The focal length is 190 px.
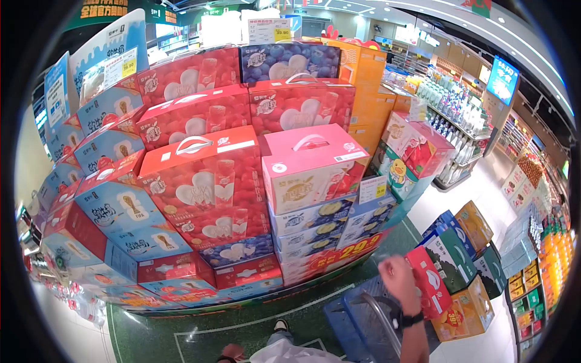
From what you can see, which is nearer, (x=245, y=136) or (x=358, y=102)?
(x=245, y=136)

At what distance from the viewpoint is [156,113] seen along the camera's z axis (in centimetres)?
35.9

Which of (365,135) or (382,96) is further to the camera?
(365,135)

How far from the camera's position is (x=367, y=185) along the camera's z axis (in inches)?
27.02

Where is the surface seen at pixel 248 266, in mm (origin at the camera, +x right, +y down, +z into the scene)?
(-240, 375, 808)

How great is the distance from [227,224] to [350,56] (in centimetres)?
70.2

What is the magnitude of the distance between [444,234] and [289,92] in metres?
0.78

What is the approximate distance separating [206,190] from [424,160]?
70.8 centimetres

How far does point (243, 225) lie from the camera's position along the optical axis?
0.63 meters

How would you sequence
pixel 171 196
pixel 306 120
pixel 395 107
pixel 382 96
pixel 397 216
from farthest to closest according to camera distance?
pixel 397 216 > pixel 395 107 > pixel 382 96 > pixel 306 120 > pixel 171 196

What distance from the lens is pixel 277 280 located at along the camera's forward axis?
881 millimetres

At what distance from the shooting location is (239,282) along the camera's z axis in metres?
0.74

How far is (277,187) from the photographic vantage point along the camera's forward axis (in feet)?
1.37

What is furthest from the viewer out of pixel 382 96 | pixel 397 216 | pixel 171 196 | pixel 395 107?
pixel 397 216

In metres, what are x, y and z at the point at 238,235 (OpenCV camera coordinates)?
(-0.228, 0.180, 0.664)

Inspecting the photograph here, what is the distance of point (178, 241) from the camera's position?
554 mm

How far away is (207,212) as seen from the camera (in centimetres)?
51.5

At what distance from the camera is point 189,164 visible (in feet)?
1.25

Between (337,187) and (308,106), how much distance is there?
0.25 metres

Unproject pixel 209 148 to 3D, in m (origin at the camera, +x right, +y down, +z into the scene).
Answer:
(-0.216, -0.095, 0.406)

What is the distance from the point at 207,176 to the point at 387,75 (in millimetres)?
4446

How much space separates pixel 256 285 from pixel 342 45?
1075 mm

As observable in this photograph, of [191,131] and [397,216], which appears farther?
[397,216]
